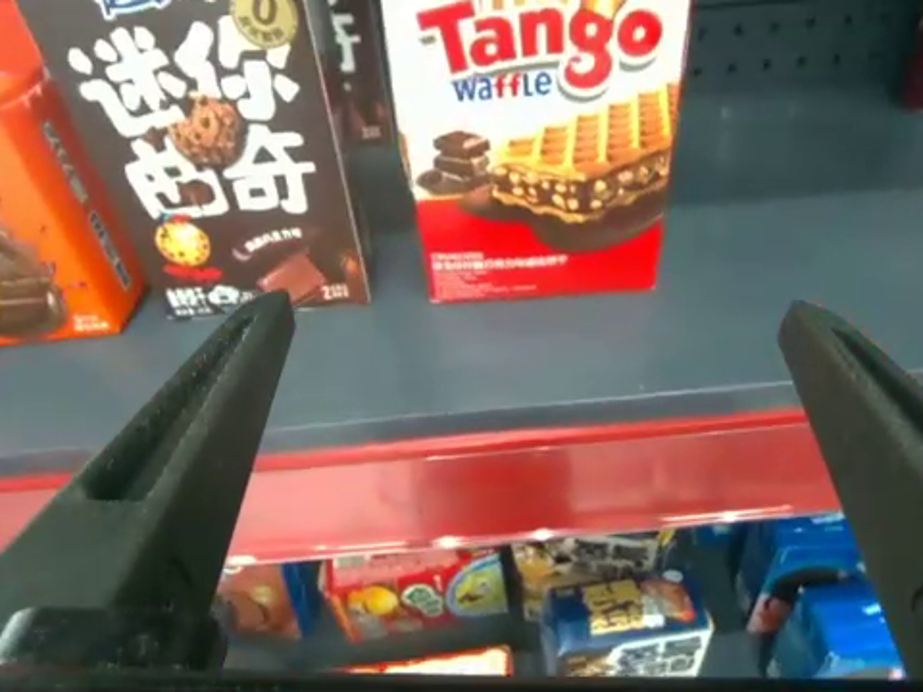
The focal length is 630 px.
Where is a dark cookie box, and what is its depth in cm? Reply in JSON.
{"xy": [200, 156], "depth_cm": 22.7}
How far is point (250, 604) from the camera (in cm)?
52.3
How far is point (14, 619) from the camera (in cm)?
6.3
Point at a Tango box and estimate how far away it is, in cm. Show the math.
Position in the image: (543, 133)
Edge pixels: (402, 151), (673, 151)
Size in the image = 673 - 402 = 271 px
Physical size ~ 9.9 cm
Distance from the camera = focal length * physical size / size in the image = 630 * 9.9 / 271 = 23.0 cm
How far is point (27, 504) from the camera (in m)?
0.216
